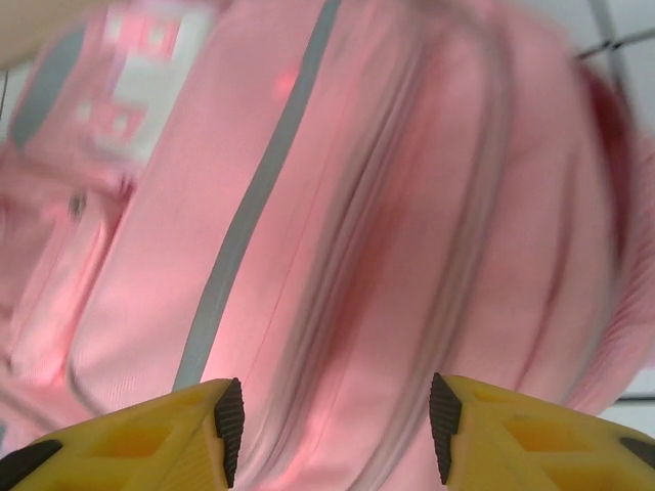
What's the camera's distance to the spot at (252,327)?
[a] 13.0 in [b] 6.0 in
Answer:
[b] 6.0 in
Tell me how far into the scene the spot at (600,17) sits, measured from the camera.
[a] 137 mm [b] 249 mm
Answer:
[b] 249 mm
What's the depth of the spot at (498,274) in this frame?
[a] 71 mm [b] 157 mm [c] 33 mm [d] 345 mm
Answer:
[b] 157 mm
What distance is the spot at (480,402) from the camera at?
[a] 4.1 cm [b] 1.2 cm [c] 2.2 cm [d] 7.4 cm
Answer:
[d] 7.4 cm
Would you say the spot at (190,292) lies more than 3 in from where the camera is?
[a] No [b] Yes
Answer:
[b] Yes
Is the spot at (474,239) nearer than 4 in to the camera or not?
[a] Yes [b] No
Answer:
[b] No
